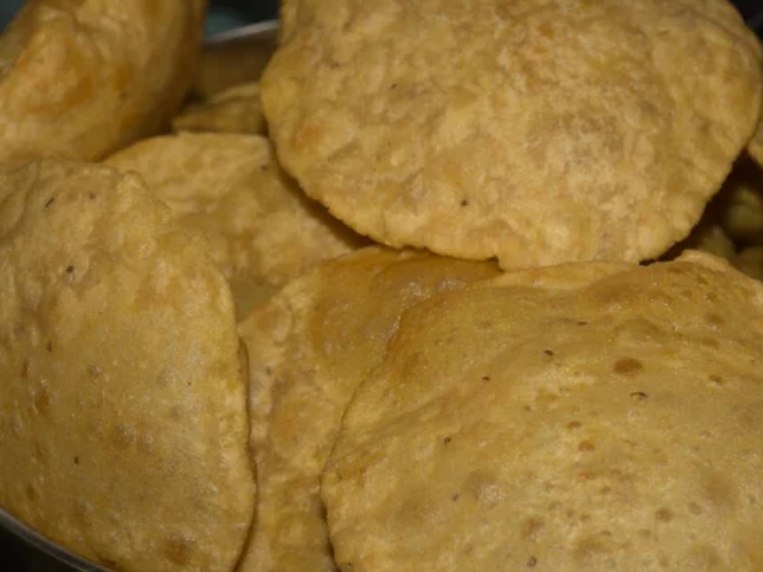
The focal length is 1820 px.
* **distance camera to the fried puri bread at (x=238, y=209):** 452 millimeters
